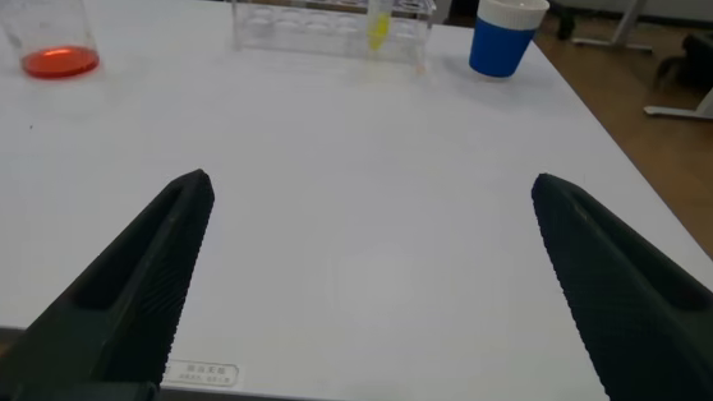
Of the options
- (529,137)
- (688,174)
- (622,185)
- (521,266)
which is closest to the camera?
(521,266)

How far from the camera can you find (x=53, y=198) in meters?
0.297

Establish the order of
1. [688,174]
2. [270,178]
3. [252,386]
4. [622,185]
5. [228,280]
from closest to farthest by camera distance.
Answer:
[252,386] < [228,280] < [270,178] < [622,185] < [688,174]

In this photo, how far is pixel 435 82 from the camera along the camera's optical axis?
50.6 cm

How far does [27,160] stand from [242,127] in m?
0.175

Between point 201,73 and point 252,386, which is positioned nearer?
point 252,386

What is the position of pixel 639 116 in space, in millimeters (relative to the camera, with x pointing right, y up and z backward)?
(1422, 420, -2121)

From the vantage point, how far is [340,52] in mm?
529

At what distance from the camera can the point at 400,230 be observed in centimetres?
31.6

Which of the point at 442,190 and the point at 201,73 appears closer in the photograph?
the point at 442,190

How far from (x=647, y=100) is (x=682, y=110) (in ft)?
0.595

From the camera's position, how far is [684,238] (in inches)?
13.62

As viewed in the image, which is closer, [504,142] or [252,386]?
[252,386]

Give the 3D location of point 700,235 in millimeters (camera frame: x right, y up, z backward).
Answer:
(1209, -124, -1484)

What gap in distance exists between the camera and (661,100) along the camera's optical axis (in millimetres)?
2293

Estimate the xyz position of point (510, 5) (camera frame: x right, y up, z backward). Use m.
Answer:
(0.167, 0.212, -0.456)

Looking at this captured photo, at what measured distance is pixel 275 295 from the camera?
261 millimetres

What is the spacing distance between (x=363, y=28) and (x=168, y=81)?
0.272m

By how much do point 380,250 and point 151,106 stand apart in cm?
27.3

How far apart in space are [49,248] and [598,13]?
158.70 inches

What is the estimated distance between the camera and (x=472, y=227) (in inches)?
12.85

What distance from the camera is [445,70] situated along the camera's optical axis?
20.86 inches

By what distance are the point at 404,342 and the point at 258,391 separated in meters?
0.088
